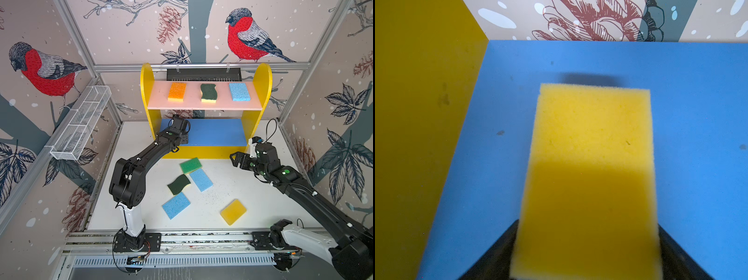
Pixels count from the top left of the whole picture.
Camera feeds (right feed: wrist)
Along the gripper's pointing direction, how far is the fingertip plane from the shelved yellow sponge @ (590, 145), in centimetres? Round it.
2 cm.
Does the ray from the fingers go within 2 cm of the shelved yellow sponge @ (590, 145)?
Nope.
